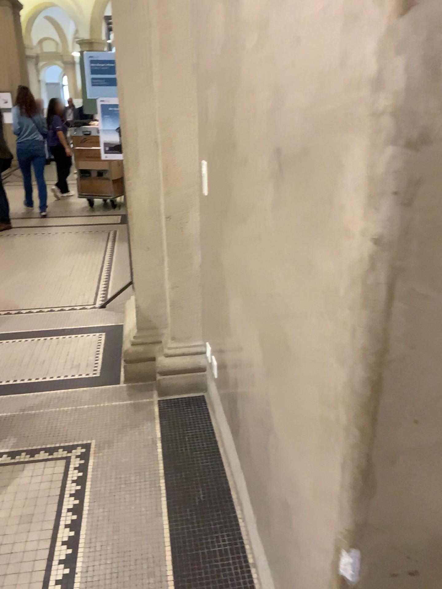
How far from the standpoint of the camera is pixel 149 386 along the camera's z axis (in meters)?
2.72

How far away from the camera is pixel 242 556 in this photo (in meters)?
1.69

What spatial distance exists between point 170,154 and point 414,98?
1852 millimetres

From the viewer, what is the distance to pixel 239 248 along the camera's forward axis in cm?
153

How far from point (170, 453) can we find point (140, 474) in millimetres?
176

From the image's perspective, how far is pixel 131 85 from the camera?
2.34 meters

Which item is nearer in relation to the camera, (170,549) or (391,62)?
(391,62)

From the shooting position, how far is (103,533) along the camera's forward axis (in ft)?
5.89

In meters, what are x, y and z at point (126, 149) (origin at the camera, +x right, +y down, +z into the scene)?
(-0.48, -0.72, 2.46)

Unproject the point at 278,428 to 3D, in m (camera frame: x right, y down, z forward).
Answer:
(0.14, 0.33, 1.20)

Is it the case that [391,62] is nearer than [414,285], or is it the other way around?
[391,62]

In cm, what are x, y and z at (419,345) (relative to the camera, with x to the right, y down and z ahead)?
(27, 7, 68)

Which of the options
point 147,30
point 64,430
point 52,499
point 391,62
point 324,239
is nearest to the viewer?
point 391,62

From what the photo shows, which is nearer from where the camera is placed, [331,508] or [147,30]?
[331,508]

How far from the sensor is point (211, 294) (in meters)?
2.21

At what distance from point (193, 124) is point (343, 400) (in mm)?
1785

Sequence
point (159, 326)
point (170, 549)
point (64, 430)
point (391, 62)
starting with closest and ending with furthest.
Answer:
point (391, 62)
point (170, 549)
point (64, 430)
point (159, 326)

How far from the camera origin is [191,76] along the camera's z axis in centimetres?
218

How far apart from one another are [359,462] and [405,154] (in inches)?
18.1

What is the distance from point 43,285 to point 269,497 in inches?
138

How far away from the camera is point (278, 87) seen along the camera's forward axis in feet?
3.32

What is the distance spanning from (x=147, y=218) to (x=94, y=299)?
1.67m

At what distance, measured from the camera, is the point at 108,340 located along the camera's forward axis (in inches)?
128
